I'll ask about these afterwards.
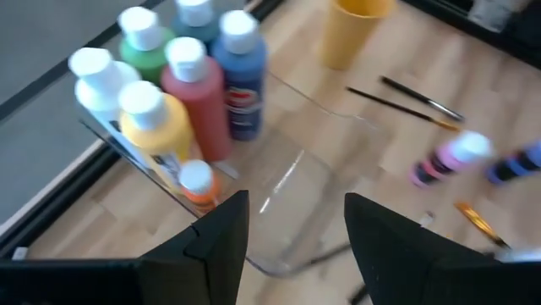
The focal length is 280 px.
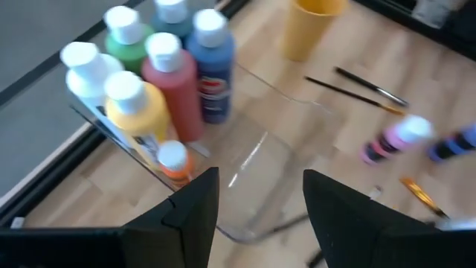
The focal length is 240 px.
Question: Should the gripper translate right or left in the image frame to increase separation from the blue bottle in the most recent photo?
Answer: left

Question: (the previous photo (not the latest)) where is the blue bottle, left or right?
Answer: right

